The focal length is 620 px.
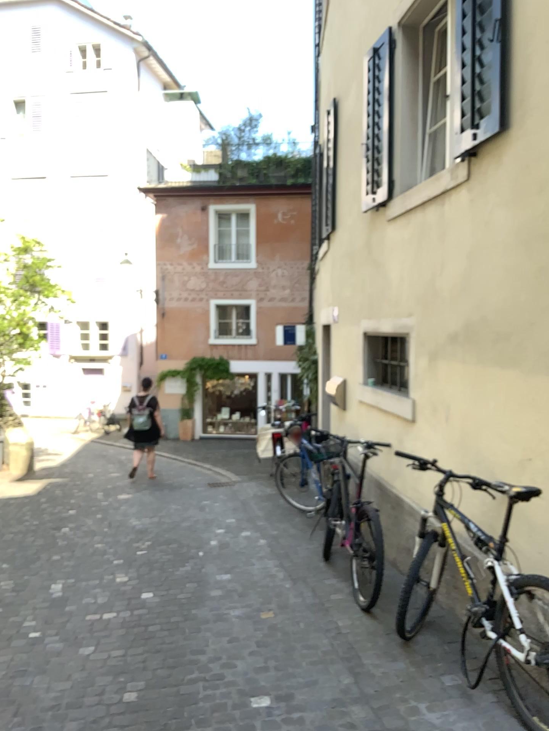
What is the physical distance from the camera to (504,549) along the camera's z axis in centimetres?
306

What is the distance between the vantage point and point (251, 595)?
428 cm

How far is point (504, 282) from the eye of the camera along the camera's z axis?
3.18m

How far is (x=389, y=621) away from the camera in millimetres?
3756

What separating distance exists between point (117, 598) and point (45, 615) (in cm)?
48

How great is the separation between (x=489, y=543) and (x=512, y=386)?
2.56ft

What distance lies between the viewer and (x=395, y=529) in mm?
4727

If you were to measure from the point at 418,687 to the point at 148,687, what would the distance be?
1326 mm

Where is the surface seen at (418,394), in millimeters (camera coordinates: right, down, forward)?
(1013, 207, 4365)

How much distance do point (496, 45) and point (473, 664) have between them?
323 cm

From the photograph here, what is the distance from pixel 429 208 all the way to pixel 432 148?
0.69 metres

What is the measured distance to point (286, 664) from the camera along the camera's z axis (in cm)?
328

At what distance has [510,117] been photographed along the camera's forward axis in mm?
3135

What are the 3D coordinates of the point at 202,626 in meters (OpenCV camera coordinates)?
(-0.43, 1.60, 3.79)

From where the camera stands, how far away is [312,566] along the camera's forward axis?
4.85m

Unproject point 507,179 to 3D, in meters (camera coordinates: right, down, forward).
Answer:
(1.19, -0.95, 3.16)

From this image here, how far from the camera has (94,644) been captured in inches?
142

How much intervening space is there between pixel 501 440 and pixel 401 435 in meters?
1.49
